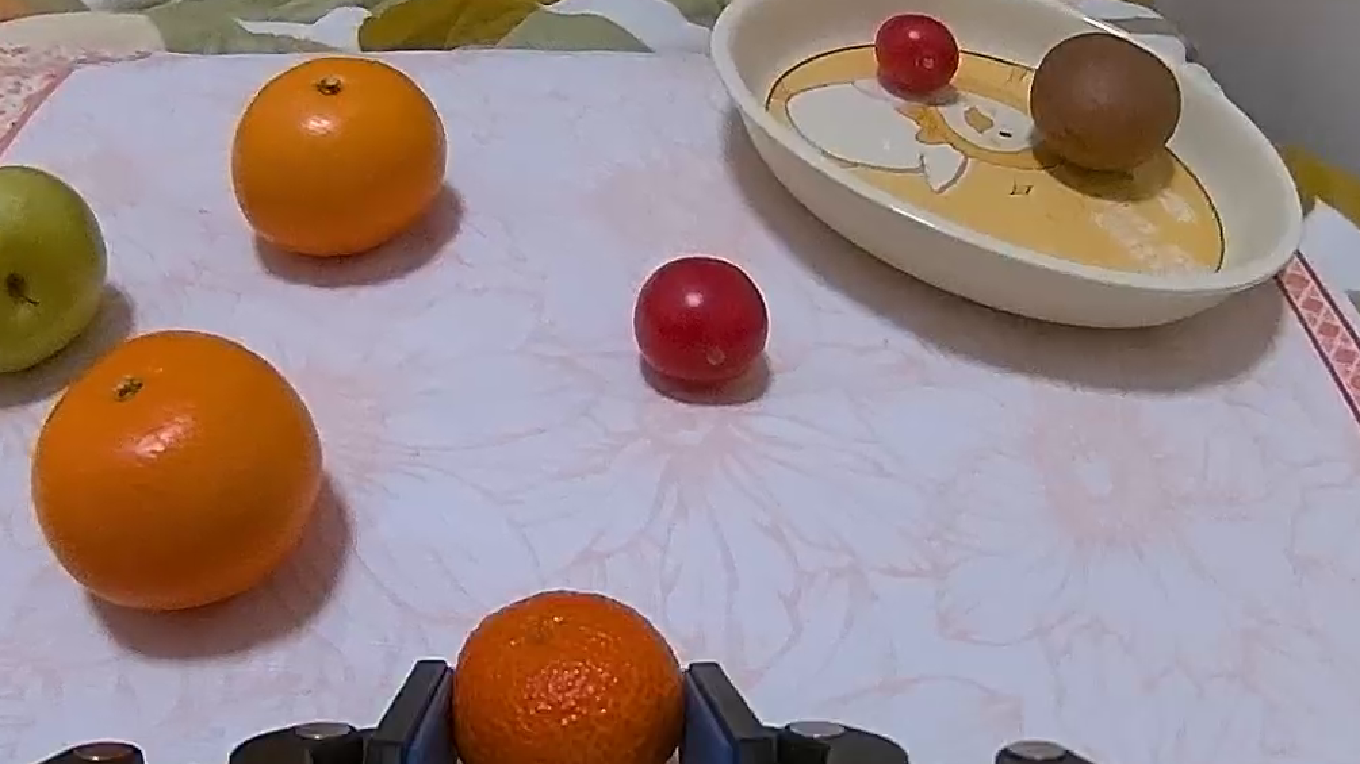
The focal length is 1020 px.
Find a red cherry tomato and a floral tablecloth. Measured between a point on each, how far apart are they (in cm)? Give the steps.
Red cherry tomato: pixel (700, 326), depth ≈ 22.4 cm
Floral tablecloth: pixel (954, 536), depth ≈ 20.9 cm
Gap across the image ≈ 7.2 cm
Depth gap = 22.4 − 20.9 = 1.5 cm
Straight-line distance = √(gap across the image² + depth gap²) = √(7.2² + 1.5²) = 7.4 cm
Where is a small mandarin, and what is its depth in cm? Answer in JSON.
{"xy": [569, 705], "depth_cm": 12.5}
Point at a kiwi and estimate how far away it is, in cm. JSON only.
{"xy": [1106, 99], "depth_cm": 28.1}
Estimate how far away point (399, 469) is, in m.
0.220
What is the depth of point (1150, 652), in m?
0.187
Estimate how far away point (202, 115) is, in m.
0.328
